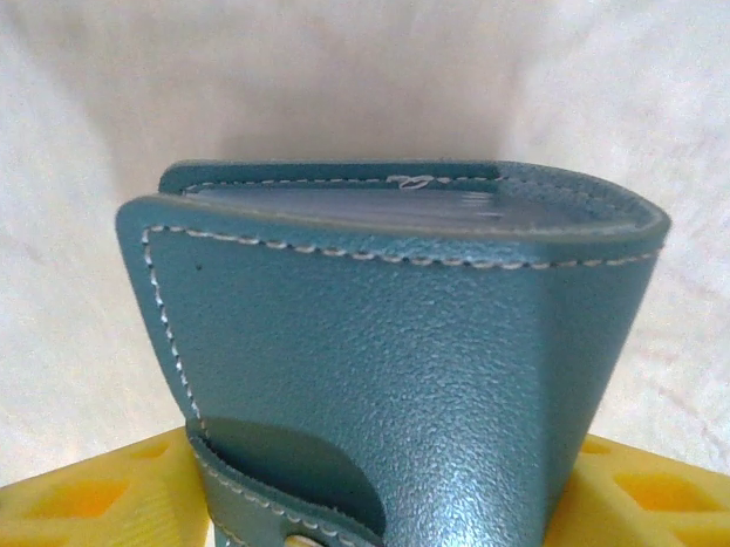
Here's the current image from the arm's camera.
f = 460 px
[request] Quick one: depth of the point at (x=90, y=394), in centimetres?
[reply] Roughly 11.8 centimetres.
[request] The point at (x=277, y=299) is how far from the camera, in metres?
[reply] Roughly 0.062 metres.
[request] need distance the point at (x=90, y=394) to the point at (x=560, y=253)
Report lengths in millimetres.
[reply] Roughly 119 millimetres.
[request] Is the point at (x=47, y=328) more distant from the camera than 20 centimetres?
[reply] No.
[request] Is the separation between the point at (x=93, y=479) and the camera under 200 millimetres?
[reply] Yes.
